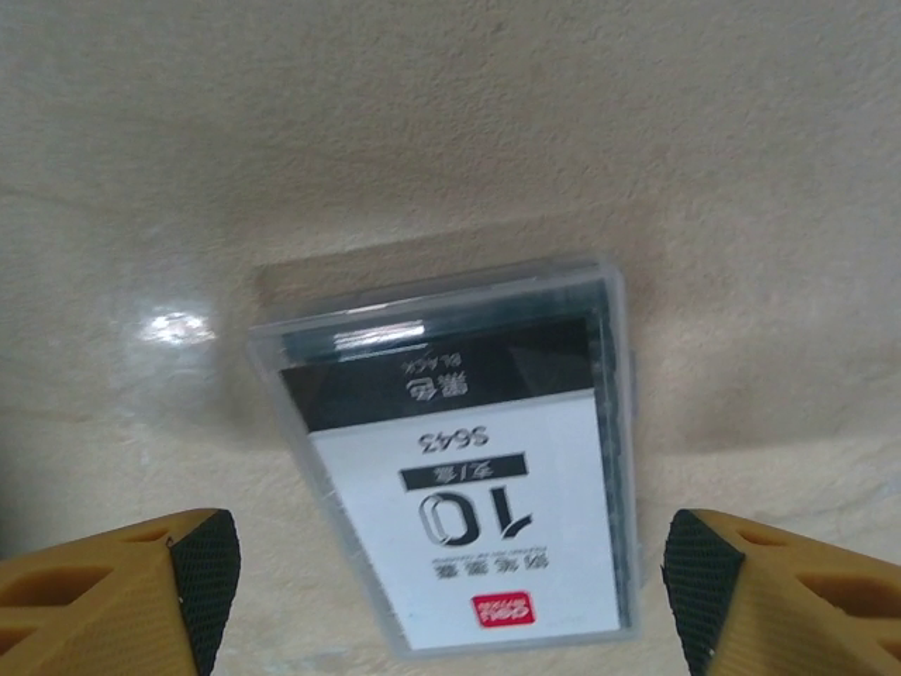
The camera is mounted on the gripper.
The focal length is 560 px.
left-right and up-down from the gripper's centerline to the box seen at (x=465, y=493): Right: 0.2 centimeters / up: 0.6 centimeters.
